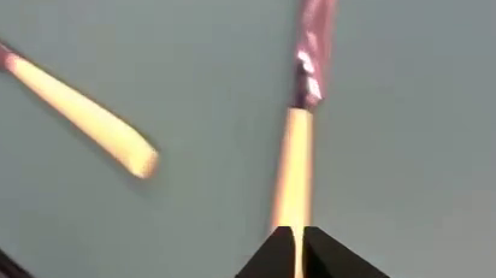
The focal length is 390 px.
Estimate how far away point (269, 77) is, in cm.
20.5
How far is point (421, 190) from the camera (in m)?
0.197
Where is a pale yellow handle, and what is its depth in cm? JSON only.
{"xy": [118, 139], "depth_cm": 22.9}
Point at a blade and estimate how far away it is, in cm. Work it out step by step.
Pixel: (316, 7)
Opposite edges: (299, 35), (331, 38)
Size in the image = √((331 - 299)² + (38 - 35)²) = 32 px
Real size ≈ 1.6 cm
Depth = focal length · real size / size in the image = 390 · 1.6 / 32 = 19.5 cm
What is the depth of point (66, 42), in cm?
23.4
